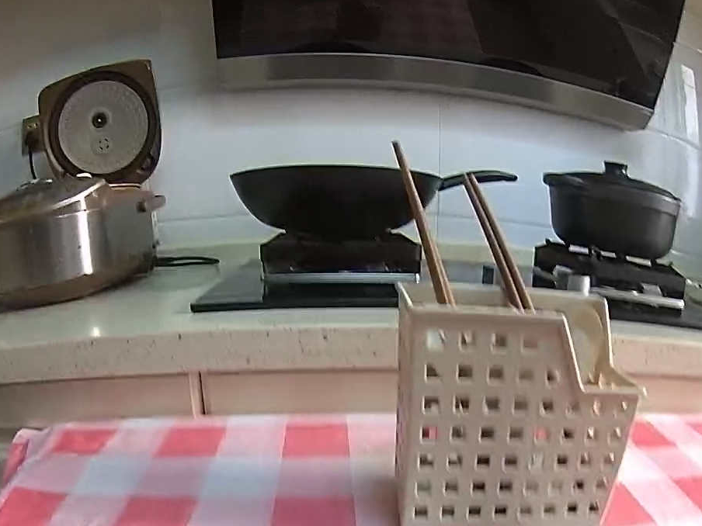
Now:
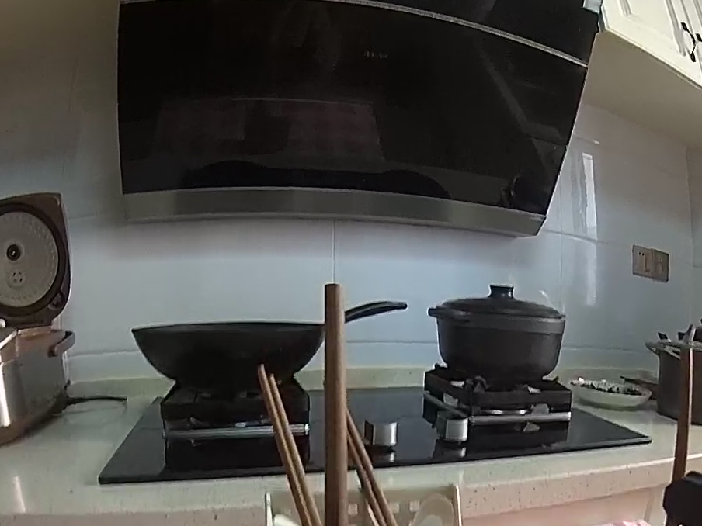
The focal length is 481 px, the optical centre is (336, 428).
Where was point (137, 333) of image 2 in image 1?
[237, 178]
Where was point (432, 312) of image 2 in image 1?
[547, 178]
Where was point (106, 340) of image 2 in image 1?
[198, 207]
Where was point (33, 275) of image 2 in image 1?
[121, 142]
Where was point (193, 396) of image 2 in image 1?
[296, 241]
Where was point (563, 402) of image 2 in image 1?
[676, 288]
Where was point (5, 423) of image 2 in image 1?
[88, 271]
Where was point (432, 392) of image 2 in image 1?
[542, 266]
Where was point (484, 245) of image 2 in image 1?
[591, 135]
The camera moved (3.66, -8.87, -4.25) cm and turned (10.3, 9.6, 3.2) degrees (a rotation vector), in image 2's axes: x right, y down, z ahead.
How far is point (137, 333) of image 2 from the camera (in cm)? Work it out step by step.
Same point in image 1: (237, 178)
Lens distortion: too large to triangulate
Depth by eye ≈ 63.4 cm
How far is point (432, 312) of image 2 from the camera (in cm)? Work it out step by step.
Same point in image 1: (547, 178)
Lens distortion: too large to triangulate
Depth by eye ≈ 76.2 cm
